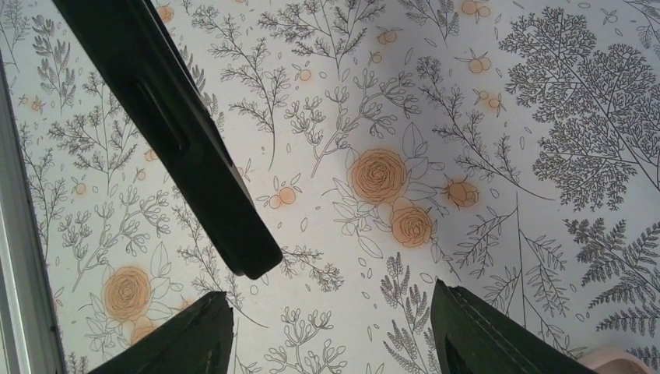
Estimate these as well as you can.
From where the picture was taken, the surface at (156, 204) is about 10.1 inches away.
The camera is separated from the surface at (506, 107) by 8.9 inches.
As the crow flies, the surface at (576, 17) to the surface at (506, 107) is 3.2 inches.
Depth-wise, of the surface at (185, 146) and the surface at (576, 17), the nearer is the surface at (185, 146).
